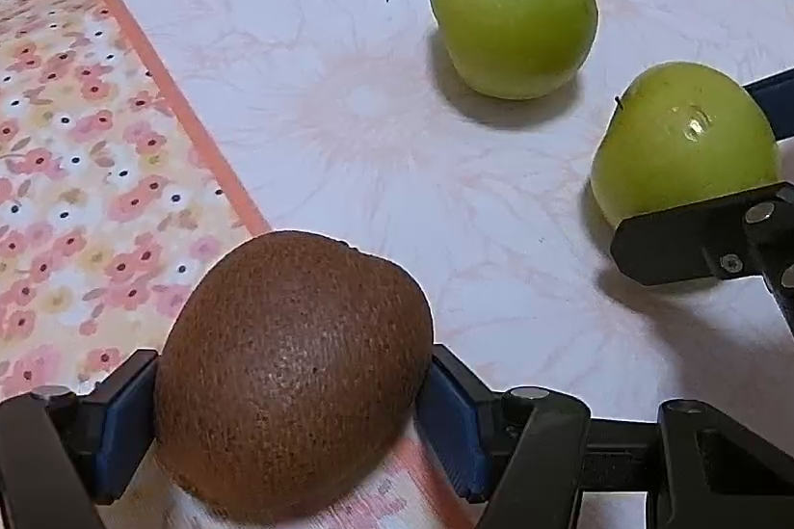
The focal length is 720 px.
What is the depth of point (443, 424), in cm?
13.2
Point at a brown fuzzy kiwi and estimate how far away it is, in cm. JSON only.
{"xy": [294, 361], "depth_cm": 13.1}
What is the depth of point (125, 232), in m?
0.199
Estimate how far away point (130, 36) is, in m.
0.243
